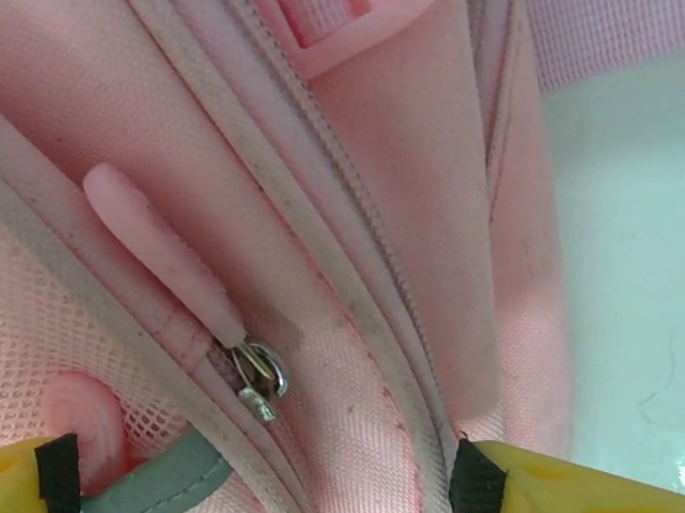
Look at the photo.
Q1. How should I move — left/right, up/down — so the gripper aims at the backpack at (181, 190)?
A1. left 14 mm, then up 43 mm

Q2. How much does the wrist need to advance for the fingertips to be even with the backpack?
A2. 15 mm

